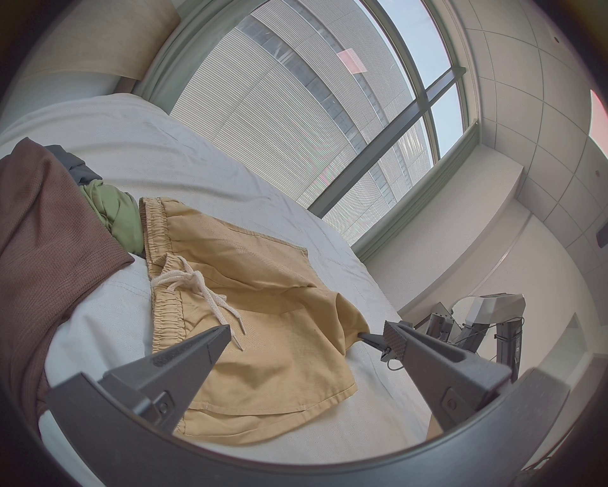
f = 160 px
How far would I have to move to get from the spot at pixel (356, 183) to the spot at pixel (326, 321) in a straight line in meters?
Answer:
About 1.44 m.
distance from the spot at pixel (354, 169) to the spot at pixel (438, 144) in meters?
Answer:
Around 1.34 m.
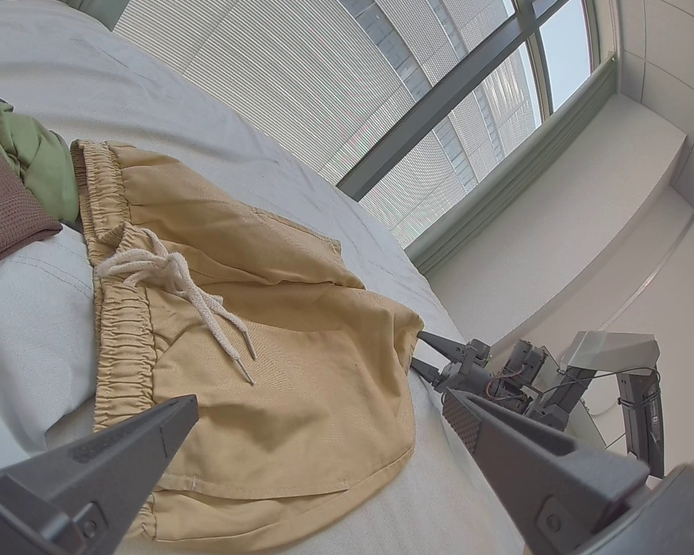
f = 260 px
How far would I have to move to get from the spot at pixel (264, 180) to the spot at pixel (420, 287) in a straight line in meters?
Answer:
About 0.80 m.
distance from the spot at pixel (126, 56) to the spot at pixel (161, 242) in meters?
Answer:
Around 0.70 m.
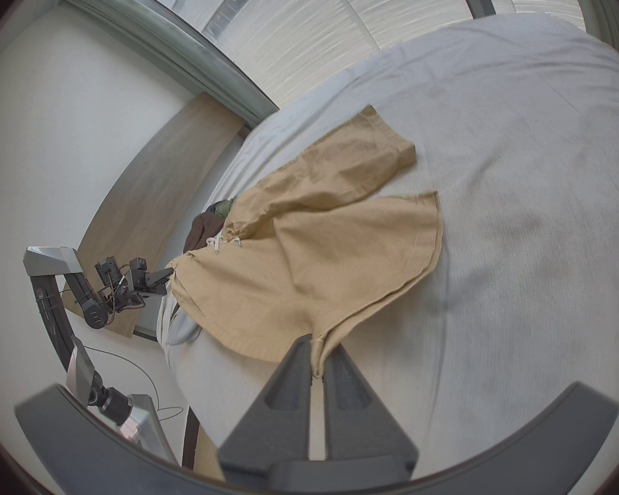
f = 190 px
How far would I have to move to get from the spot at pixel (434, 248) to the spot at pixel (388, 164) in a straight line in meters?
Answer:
About 0.13 m.
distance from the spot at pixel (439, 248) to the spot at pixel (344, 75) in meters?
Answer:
Around 0.91 m.
